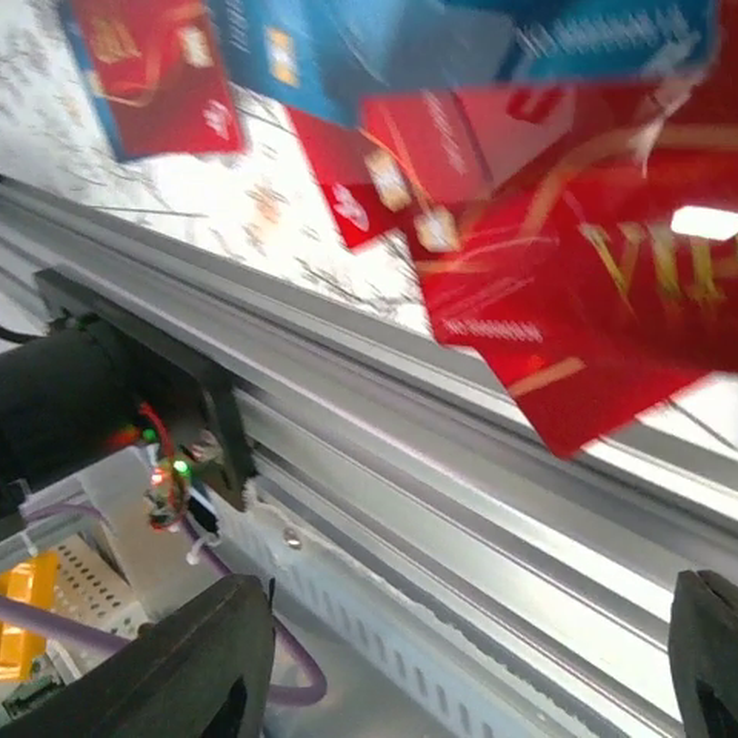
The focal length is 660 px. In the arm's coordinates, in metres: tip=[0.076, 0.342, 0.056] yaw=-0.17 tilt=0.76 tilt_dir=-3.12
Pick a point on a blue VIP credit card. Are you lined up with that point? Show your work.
Blue VIP credit card: at (320, 53)
Going straight down, the gripper lands at: (659, 449)
Error right in the image ≈ -0.085 m
Error up in the image ≈ 0.064 m
Image right, in the arm's axes = (cos(yaw), sin(yaw)) = (cos(-0.17), sin(-0.17)) = (0.986, -0.169)
Image up, in the arm's axes = (-sin(yaw), cos(yaw)) = (0.169, 0.986)
Move = error right × image right + error up × image up = -0.085 × (0.986, -0.169) + 0.064 × (0.169, 0.986) = (-0.073, 0.077) m
Target = tip + move = (0.076, 0.342) + (-0.073, 0.077) = (0.003, 0.419) m
Length of the move = √((-0.073)² + 0.077²) = 0.106 m
Lined up (within 0.02 m)? 0.106 ≥ 0.02, so no
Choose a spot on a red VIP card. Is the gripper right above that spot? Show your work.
Red VIP card: at (157, 77)
Going straight down, the gripper lands at: (659, 449)
Error right in the image ≈ -0.169 m
Error up in the image ≈ 0.051 m
Image right, in the arm's axes = (cos(yaw), sin(yaw)) = (cos(-0.17), sin(-0.17)) = (0.986, -0.169)
Image up, in the arm's axes = (-sin(yaw), cos(yaw)) = (0.169, 0.986)
Move = error right × image right + error up × image up = -0.169 × (0.986, -0.169) + 0.051 × (0.169, 0.986) = (-0.158, 0.079) m
Target = tip + move = (0.076, 0.342) + (-0.158, 0.079) = (-0.082, 0.421) m
Length of the move = √((-0.158)² + 0.079²) = 0.177 m
Lined up (within 0.02 m)? 0.177 ≥ 0.02, so no
